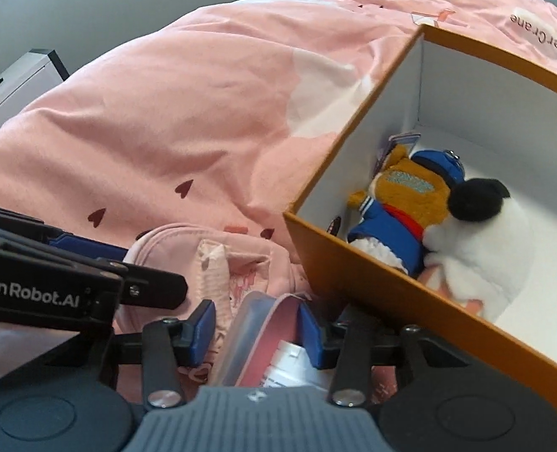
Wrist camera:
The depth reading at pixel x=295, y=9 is thirty-one centimetres.
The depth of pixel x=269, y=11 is thirty centimetres.
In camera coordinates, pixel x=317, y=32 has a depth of thirty centimetres.
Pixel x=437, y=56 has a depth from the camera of twenty-two centimetres.
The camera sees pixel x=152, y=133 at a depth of twenty centimetres.
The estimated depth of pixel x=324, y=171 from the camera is fifteen centimetres.
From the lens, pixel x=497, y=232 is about fourteen centimetres away.
